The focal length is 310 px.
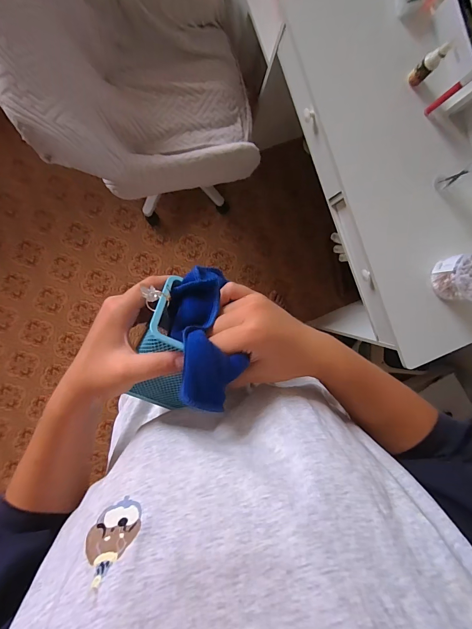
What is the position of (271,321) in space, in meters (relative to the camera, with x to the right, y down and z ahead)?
(0.030, 0.006, 0.258)

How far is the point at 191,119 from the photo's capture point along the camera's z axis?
2.980 ft

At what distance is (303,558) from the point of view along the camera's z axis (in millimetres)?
174

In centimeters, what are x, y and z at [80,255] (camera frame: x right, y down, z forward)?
(-65.7, -24.9, 129.4)

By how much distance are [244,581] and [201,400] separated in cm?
10.8

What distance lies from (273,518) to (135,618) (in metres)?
0.09

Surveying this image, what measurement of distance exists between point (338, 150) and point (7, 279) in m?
1.35

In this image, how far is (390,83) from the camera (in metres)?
0.64

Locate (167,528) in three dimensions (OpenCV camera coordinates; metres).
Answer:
(-0.042, 0.131, 0.188)

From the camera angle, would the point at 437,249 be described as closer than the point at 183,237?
Yes

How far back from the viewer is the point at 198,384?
231 millimetres

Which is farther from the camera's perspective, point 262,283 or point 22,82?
point 262,283

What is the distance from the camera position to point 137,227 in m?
1.33

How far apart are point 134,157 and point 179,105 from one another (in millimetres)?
295

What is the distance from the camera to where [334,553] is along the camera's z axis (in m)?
0.17

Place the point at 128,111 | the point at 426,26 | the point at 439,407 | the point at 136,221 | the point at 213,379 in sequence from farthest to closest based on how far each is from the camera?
1. the point at 136,221
2. the point at 439,407
3. the point at 128,111
4. the point at 426,26
5. the point at 213,379

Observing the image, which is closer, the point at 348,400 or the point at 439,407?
the point at 348,400

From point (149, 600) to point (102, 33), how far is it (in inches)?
43.59

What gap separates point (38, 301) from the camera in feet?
4.21

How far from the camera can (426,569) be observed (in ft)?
0.59

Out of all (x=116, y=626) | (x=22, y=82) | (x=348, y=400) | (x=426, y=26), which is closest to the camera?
(x=116, y=626)

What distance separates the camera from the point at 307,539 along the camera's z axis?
17.8cm

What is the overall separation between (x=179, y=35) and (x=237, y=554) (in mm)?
1155
